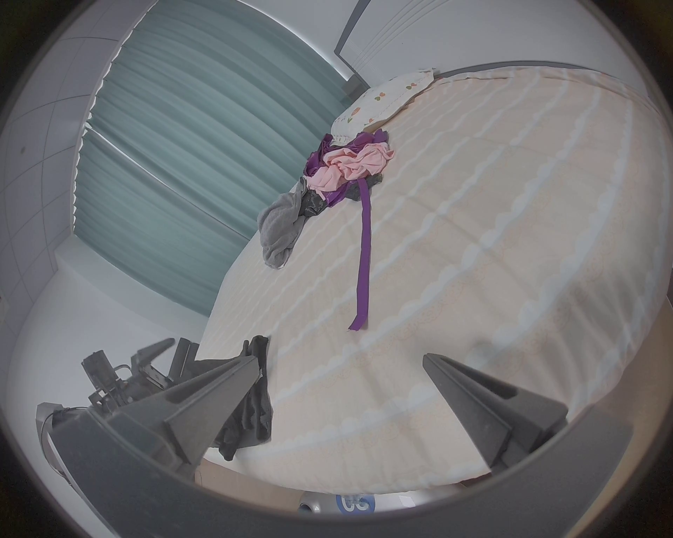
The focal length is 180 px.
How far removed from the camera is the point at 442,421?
0.10 m

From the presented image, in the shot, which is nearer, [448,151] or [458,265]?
[458,265]

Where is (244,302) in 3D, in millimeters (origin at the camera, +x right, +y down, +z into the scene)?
(-343, 122, 628)

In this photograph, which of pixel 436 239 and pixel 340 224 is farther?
pixel 340 224

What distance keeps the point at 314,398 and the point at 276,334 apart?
0.18 meters

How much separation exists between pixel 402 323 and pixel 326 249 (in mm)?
233

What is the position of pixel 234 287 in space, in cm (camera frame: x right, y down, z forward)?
(-56.3, 10.1, 92.2)

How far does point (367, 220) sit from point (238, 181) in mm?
1602

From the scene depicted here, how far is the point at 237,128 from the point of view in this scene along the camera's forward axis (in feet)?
3.68

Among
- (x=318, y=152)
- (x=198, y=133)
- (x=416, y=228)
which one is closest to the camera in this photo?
(x=416, y=228)

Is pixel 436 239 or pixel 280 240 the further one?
pixel 280 240

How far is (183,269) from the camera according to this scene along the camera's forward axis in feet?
6.05

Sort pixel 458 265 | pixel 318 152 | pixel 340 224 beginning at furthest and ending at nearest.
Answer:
pixel 318 152 → pixel 340 224 → pixel 458 265

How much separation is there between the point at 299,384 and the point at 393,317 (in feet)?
0.54

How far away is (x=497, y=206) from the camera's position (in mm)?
146

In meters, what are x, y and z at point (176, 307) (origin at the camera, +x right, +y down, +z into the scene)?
(-2.311, 0.548, 2.067)

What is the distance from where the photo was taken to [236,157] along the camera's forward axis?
127.4 centimetres

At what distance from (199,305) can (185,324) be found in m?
0.34

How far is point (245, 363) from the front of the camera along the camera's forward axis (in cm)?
7.8

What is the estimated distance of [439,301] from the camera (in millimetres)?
155

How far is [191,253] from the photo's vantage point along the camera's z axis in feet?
5.74

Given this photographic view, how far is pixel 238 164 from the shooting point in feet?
4.33

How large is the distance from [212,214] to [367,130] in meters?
1.65
